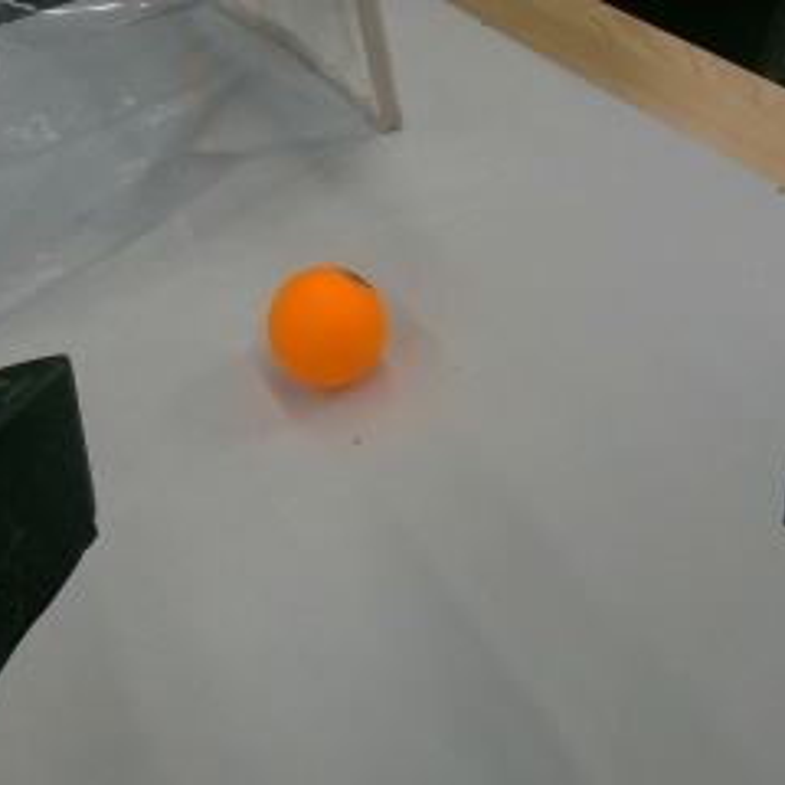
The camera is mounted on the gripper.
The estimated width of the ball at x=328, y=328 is four centimetres.
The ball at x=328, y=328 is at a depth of twenty-three centimetres.
